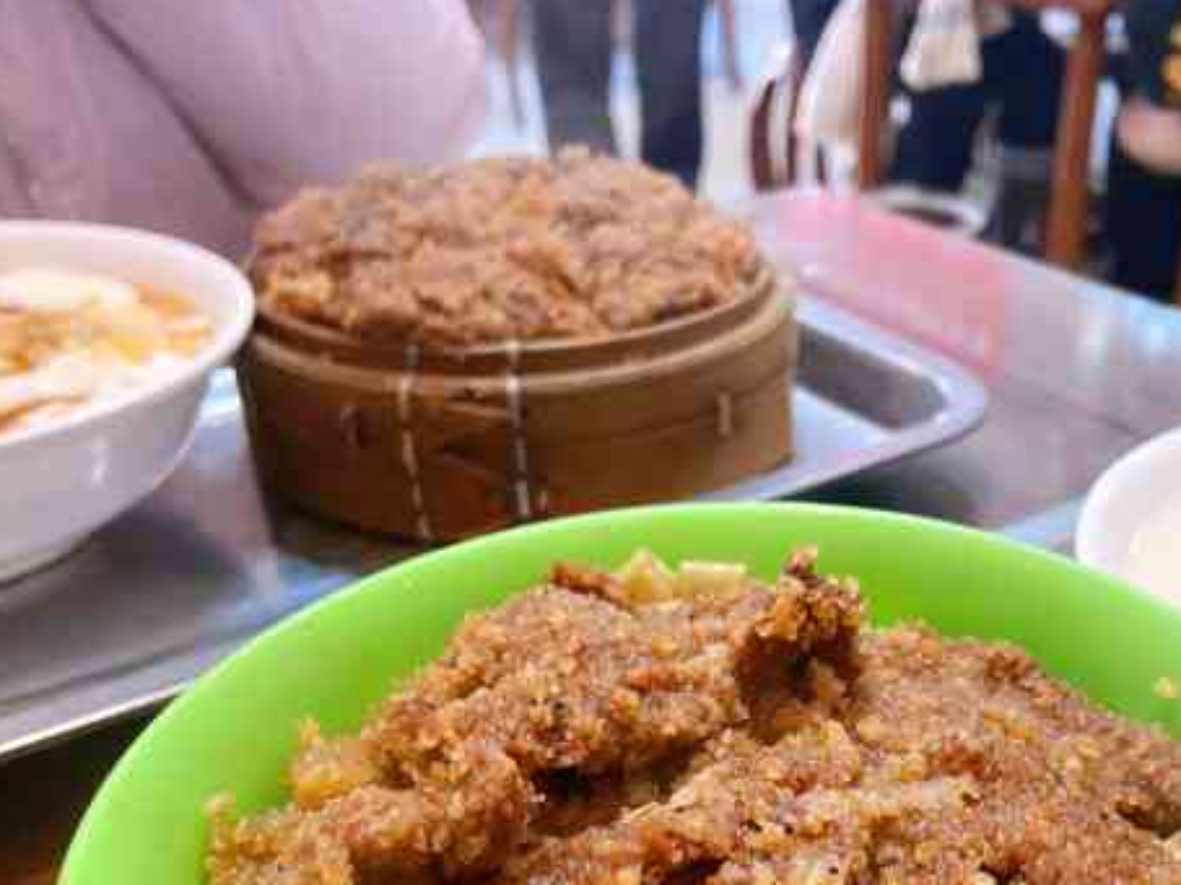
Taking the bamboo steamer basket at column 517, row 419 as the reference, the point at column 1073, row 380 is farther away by 4.1 inches.
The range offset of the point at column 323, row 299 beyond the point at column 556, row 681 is 4.8 inches.
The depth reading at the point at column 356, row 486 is 23.1 inches.
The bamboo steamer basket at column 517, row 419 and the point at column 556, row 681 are 5.4 inches apart.
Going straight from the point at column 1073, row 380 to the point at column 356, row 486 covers 9.0 inches.
